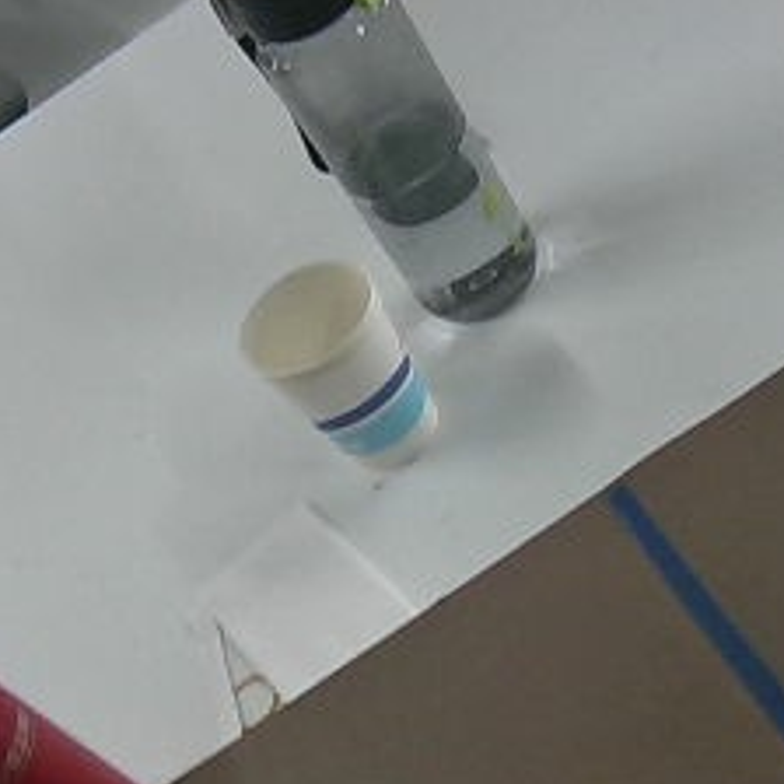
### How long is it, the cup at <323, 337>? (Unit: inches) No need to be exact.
Best guess, 4 in.

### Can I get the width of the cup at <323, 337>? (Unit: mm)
Somewhere near 58 mm.

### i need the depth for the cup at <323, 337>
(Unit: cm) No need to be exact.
The cup at <323, 337> sits about 75 cm away.

